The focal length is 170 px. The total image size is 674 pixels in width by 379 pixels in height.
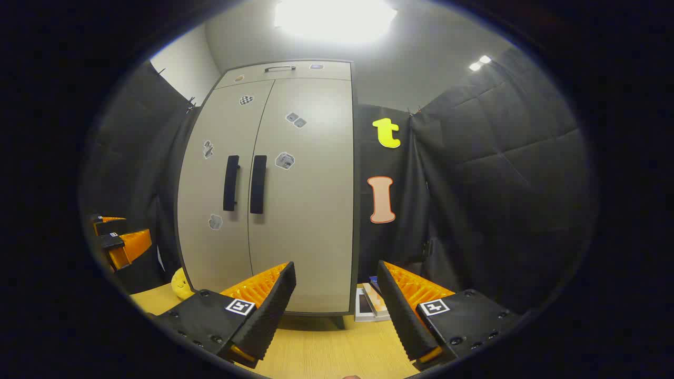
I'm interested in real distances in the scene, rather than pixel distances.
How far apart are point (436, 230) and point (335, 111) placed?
2.651 feet

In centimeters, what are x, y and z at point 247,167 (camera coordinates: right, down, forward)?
(-22.8, -7.6, 38.2)

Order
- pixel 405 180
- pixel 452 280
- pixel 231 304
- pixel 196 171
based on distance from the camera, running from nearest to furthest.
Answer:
pixel 231 304 < pixel 196 171 < pixel 452 280 < pixel 405 180

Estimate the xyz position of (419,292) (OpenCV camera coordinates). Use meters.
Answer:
(0.055, 0.077, 0.087)

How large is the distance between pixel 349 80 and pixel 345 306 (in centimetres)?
74.9

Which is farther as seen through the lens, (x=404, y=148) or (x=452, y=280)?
(x=404, y=148)

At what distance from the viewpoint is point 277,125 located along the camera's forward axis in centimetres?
39.1

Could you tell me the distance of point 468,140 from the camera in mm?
595

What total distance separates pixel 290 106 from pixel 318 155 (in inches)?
7.67

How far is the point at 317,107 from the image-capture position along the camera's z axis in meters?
0.404

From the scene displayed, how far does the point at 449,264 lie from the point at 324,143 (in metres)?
0.850

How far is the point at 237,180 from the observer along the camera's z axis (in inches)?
14.75

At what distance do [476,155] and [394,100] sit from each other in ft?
2.682

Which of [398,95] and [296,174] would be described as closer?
[296,174]

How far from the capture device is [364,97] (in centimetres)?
103.6

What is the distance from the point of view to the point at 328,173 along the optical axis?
0.383 metres

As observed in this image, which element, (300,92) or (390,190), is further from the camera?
(390,190)

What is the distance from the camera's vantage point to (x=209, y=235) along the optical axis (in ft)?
1.103

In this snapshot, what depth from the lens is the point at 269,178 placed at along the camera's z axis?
0.372 meters

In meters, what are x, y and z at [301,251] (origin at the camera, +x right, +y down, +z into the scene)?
(-0.083, 0.149, 0.358)

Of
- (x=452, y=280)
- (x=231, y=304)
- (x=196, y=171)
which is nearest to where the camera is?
(x=231, y=304)

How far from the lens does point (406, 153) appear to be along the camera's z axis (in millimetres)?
976

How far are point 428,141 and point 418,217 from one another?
0.501 metres
